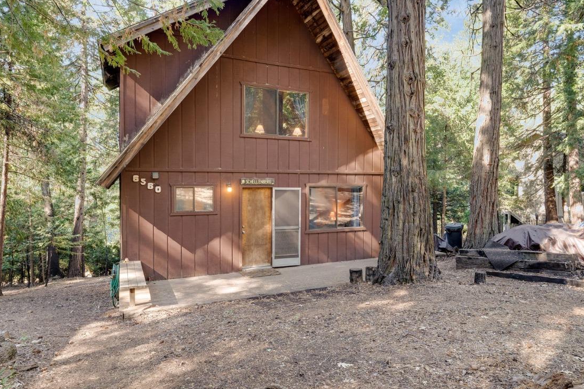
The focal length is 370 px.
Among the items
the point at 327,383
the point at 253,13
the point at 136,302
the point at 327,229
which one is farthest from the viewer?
the point at 327,229

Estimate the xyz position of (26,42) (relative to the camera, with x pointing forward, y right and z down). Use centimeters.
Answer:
(397, -302, -172)

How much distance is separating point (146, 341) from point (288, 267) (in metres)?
4.60

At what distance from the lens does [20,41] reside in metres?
3.92

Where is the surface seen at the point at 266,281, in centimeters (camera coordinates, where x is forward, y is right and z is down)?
(725, -51, 170)

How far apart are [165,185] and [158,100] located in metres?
1.81

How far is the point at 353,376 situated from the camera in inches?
122

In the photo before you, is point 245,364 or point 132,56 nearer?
point 245,364

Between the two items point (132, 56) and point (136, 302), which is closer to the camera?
point (136, 302)

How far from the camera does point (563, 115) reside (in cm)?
1237

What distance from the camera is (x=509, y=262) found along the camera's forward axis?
6764 millimetres

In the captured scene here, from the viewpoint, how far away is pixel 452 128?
15263 mm

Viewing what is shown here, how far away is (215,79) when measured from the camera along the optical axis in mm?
7735

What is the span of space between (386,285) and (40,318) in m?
5.42

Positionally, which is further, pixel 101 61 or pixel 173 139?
pixel 173 139

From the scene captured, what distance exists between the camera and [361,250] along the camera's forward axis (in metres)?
9.61

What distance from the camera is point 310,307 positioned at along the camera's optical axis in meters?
5.25

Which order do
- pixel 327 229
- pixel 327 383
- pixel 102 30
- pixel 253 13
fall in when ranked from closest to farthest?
pixel 327 383
pixel 102 30
pixel 253 13
pixel 327 229

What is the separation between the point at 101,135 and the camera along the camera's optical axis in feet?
48.4

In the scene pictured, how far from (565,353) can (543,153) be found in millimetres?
13022

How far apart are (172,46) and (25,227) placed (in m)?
9.07

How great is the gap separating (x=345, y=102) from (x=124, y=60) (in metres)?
6.08

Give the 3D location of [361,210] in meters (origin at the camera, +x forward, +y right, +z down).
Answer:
(9.64, 1.80, 0.40)
